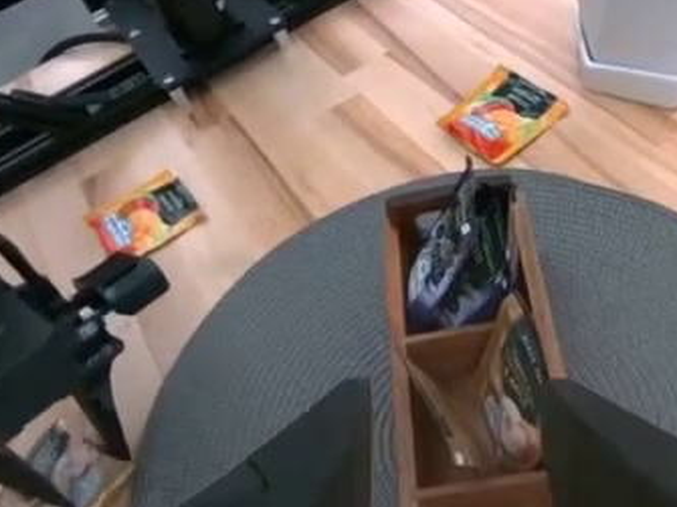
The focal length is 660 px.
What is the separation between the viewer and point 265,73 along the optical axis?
1.962 feet

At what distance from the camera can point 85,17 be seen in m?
0.752

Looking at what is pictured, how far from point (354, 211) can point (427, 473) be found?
20.9cm

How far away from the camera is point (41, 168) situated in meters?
0.600

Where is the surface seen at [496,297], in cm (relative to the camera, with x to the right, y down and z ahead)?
(7.5, 2.1, 30.3)

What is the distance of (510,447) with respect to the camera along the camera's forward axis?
0.260 m

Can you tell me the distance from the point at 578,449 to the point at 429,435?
0.755 ft

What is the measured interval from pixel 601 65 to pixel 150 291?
0.328m

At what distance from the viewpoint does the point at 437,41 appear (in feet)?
1.821

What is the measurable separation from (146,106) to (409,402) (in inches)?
16.66

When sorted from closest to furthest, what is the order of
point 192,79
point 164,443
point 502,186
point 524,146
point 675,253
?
point 502,186 → point 675,253 → point 164,443 → point 524,146 → point 192,79

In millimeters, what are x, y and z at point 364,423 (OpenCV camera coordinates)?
(4, 23, 87)

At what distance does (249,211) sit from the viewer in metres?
0.489

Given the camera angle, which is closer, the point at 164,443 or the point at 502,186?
the point at 502,186

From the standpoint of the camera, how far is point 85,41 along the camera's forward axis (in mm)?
722

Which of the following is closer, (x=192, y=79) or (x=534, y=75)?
(x=534, y=75)

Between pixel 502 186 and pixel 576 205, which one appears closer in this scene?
pixel 502 186

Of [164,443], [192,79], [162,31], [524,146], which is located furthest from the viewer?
[162,31]

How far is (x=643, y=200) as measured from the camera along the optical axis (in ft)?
1.269

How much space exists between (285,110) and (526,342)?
34.9 cm

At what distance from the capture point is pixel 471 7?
0.572 meters

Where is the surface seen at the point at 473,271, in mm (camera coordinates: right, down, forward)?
(66, 9, 314)

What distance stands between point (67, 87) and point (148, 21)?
0.101 m
